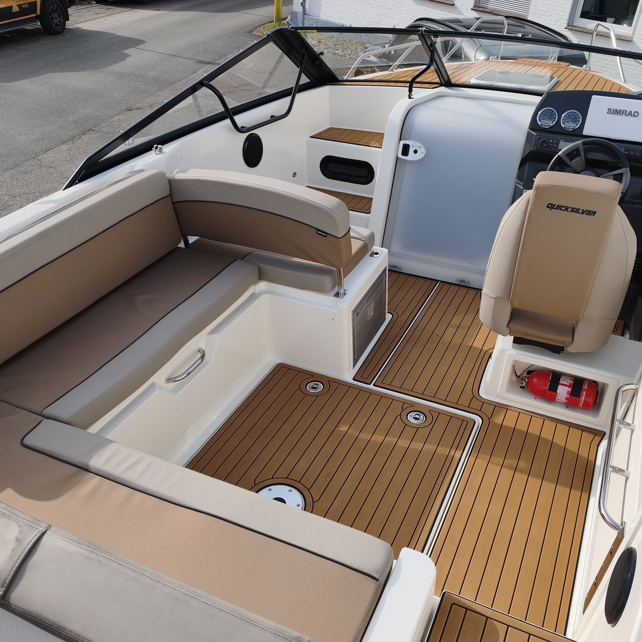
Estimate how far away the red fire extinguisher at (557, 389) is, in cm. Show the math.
Endpoints: (526, 380), (596, 397)
Actual span ≈ 29.5 cm
Apparent span = √((596 − 526)² + (397 − 380)²) = 72 px
Focal length ≈ 620 px
Distance = focal length × actual span ÷ apparent span = 620 × 29.5 ÷ 72 = 254.0 cm
